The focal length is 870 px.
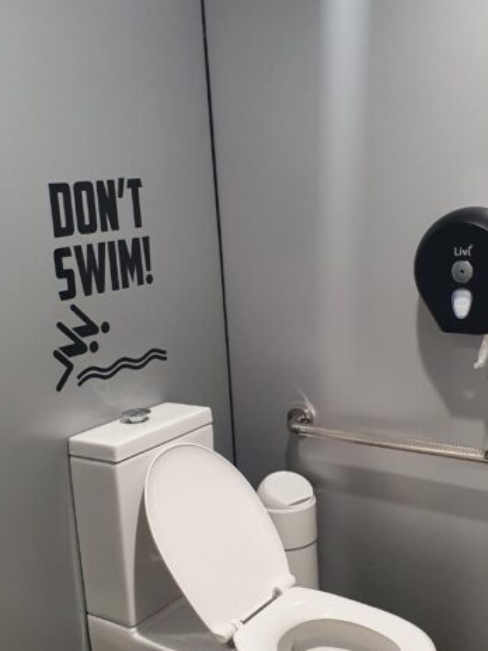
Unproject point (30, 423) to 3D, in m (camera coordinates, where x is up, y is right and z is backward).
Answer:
(-0.22, -0.48, -2.01)

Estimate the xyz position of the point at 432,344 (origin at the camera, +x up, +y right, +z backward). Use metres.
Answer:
(-0.05, 0.48, -2.18)

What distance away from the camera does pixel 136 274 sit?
2269 mm

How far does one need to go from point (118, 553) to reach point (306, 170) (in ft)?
3.58

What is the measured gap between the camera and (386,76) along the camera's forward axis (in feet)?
7.09

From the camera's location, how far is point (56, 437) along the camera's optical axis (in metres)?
2.07

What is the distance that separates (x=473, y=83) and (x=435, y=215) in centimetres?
32

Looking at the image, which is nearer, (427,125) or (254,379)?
(427,125)

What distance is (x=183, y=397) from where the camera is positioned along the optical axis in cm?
245

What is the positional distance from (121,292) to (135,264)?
9 centimetres

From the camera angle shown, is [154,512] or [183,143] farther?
[183,143]

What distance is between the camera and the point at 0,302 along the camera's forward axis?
1.92 meters

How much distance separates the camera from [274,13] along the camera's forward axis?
2314 mm

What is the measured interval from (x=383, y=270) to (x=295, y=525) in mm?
719

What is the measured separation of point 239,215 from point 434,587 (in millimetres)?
1156

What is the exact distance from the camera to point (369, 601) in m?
2.40

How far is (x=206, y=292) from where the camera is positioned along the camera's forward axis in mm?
2516

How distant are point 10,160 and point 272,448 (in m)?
1.11

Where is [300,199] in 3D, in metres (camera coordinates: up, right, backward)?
(0.34, 0.15, -2.36)

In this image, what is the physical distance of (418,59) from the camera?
2.10 meters

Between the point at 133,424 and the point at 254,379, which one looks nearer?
the point at 133,424
